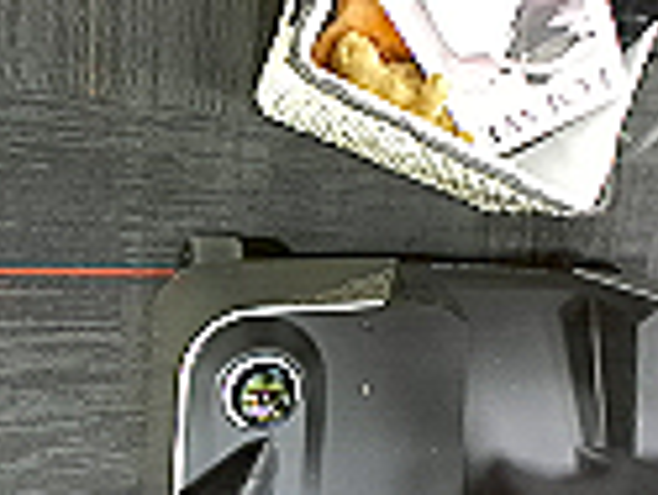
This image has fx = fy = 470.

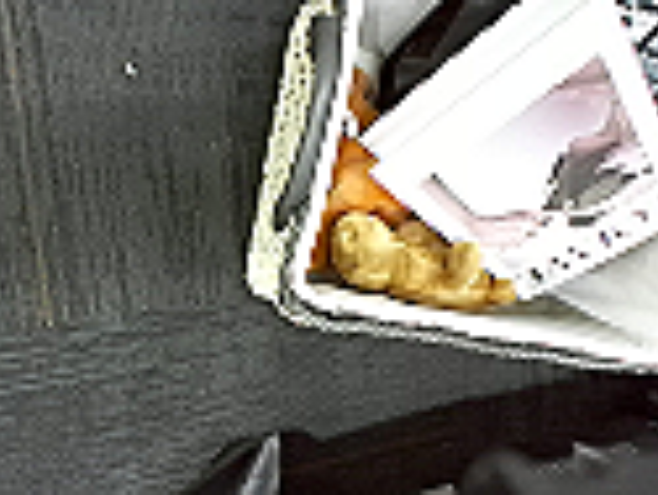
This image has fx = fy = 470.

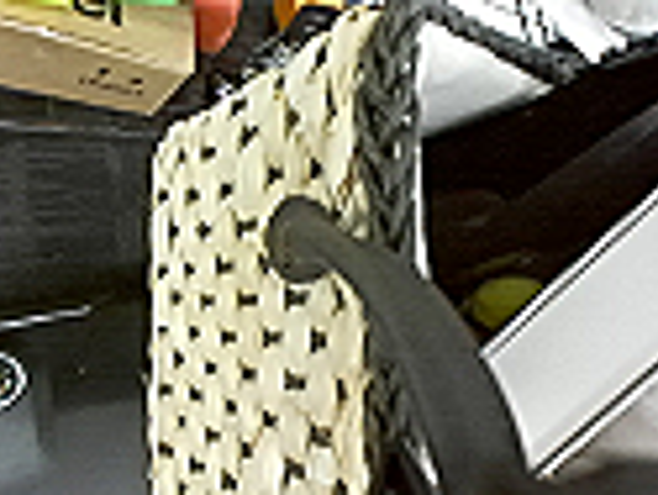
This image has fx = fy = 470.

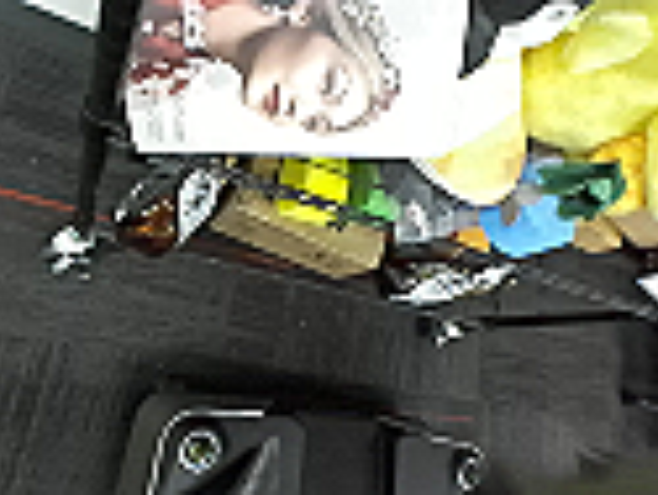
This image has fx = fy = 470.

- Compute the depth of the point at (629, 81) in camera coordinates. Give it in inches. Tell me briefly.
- Maybe 16.0 inches.
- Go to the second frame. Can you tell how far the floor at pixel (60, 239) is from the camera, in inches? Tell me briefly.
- Around 16.8 inches.
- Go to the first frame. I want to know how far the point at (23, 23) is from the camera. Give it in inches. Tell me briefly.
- 19.5 inches from the camera.
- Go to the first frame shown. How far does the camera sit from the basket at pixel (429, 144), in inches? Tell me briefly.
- It's 19.0 inches away.
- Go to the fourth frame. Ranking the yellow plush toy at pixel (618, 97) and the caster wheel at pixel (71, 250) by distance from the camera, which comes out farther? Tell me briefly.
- The caster wheel is the farther one.
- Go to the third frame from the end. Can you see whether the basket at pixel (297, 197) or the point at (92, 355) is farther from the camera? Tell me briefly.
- The point at (92, 355) is farther.
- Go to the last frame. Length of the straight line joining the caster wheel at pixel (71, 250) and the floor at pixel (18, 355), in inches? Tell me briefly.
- They're about 8.0 inches apart.
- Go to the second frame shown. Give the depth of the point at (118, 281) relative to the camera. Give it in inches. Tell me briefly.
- Depth: 17.4 inches.
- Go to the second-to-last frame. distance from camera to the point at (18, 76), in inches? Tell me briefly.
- The camera is 21.7 inches from the point at (18, 76).
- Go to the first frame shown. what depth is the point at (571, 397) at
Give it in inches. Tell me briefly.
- Estimated at 18.3 inches.
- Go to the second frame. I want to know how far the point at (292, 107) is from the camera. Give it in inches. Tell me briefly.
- It's about 16.6 inches away.
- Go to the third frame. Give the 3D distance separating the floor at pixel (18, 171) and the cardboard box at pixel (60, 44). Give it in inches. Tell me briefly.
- Just about 13.2 inches.
